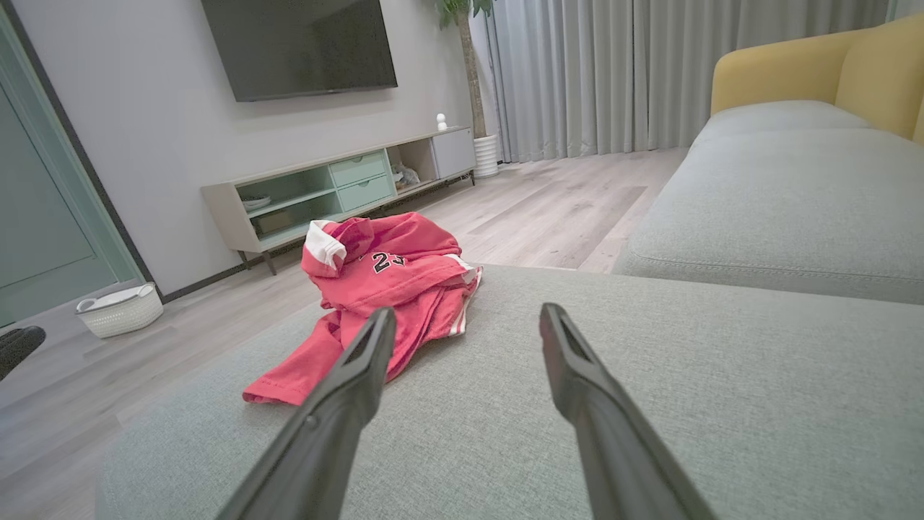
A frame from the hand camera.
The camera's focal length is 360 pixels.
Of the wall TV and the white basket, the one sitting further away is the wall TV.
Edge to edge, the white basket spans 0.20 m.
